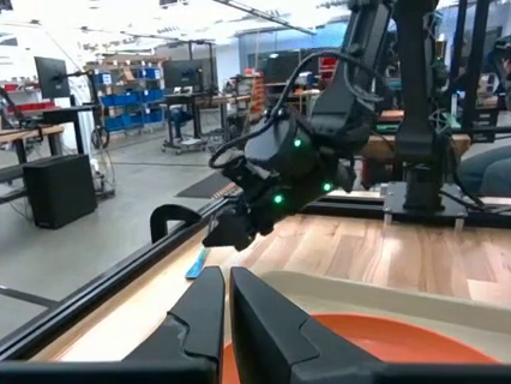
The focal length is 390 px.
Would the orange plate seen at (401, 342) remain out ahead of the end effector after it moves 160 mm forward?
Yes
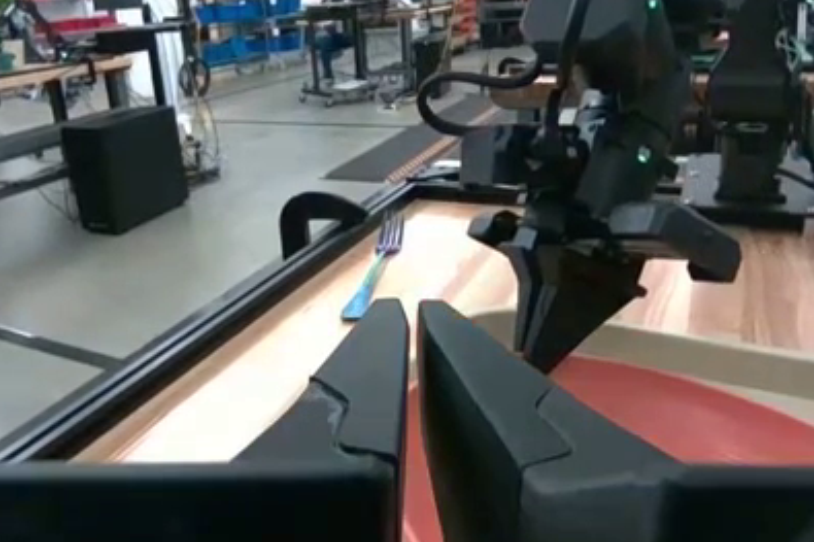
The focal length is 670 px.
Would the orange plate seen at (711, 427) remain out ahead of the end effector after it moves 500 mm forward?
No
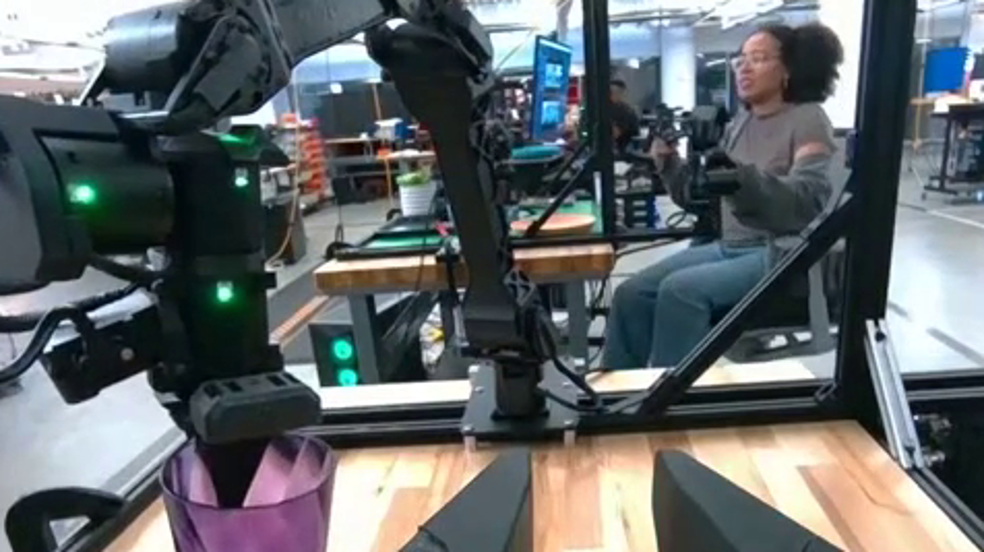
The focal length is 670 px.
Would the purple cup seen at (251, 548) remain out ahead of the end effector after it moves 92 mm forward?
Yes
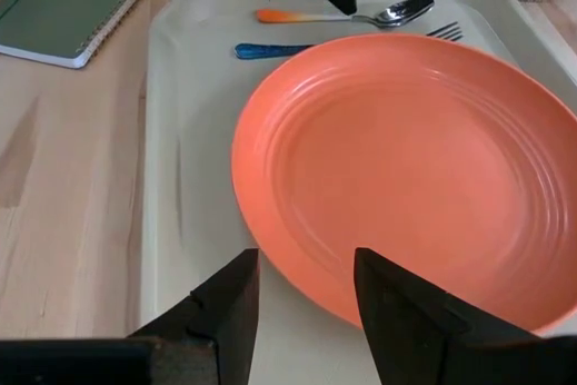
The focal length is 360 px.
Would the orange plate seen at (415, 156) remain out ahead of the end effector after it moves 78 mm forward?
Yes
